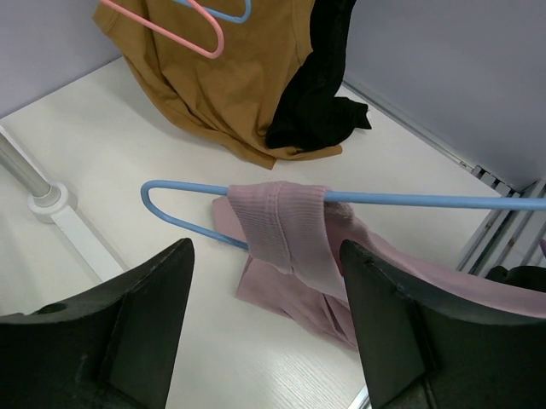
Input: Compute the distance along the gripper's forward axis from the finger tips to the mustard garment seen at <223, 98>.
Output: 40.1 cm
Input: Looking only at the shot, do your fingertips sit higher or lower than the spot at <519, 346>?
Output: higher
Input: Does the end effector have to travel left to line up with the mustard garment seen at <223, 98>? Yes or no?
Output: yes
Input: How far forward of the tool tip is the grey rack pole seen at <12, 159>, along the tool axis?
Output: 21.3 cm
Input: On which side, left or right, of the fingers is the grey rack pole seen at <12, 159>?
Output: left
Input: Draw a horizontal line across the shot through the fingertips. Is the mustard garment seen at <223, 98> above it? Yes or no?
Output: yes
